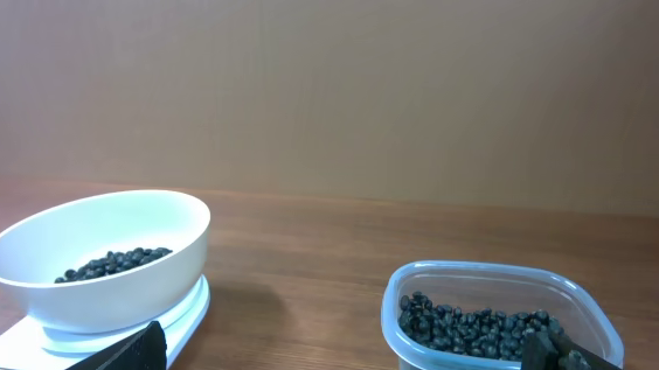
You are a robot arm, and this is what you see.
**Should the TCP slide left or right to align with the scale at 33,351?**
Left

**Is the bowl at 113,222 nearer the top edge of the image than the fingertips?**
Yes

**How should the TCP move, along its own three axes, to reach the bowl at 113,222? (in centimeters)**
Left by 24.7 cm; down by 10.3 cm; forward by 27.6 cm

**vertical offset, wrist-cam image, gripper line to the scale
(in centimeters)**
Down by 15.6 cm

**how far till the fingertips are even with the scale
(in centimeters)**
About 15.1 cm

